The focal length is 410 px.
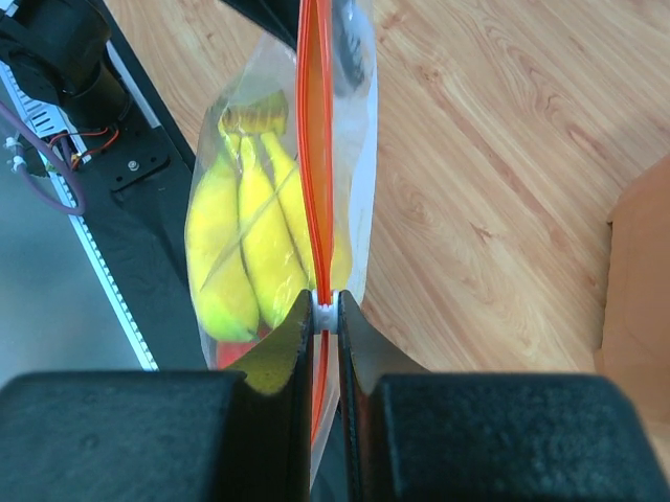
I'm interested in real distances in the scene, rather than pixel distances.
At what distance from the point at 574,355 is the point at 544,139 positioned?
22.4cm

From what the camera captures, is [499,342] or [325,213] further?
[499,342]

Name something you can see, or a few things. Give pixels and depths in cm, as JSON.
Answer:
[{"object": "strip", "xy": [312, 158], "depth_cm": 13.2}, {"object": "bananas", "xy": [242, 251], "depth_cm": 21.6}]

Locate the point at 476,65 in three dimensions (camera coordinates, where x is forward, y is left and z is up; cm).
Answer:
(46.2, -16.8, 21.1)

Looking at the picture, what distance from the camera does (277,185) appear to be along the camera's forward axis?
210 mm

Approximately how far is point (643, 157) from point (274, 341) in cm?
48.4

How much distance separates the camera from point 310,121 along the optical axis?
0.424ft

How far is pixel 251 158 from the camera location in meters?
0.216

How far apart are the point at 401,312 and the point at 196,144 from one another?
280 millimetres

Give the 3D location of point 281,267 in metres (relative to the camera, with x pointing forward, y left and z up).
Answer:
(0.207, 0.025, -0.009)

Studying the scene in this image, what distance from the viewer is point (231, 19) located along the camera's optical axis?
49.2 cm

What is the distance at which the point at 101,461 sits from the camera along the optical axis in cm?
3.0

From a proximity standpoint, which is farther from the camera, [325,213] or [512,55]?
[512,55]

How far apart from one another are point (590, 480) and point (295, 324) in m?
0.086

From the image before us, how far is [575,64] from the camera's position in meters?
0.458

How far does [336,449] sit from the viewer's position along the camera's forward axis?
34.6 centimetres

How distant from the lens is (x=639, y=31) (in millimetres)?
468
